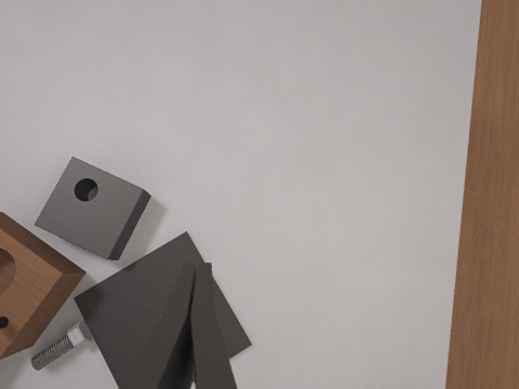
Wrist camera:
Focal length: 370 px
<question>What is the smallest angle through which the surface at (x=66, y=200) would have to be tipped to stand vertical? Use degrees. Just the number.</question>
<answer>90</answer>
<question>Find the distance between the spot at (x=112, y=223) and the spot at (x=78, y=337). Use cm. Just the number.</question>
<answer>9</answer>
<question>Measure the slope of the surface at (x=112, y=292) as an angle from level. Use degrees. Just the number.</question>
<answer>0</answer>
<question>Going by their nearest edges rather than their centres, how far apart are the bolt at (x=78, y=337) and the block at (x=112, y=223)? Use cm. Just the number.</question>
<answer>5</answer>
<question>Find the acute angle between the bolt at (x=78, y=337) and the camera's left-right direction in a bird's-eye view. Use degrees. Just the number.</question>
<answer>34</answer>
